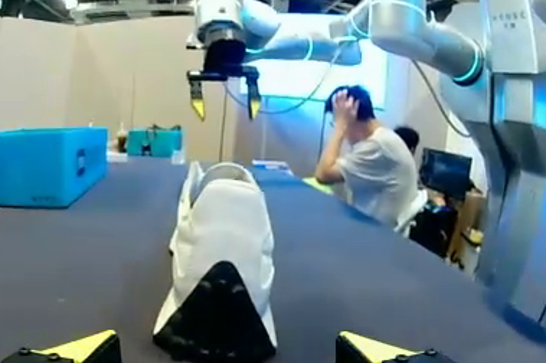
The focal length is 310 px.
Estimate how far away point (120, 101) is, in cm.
240.9
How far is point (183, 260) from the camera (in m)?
0.195
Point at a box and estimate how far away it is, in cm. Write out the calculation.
Position in the image: (147, 141)
Edges: (127, 142), (182, 142)
Apparent size = 182 - 127 = 55 px
Actual size ~ 34.6 cm
Distance from the camera = focal length * actual size / apparent size = 310 * 34.6 / 55 = 195.0 cm
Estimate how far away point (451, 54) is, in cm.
44.5
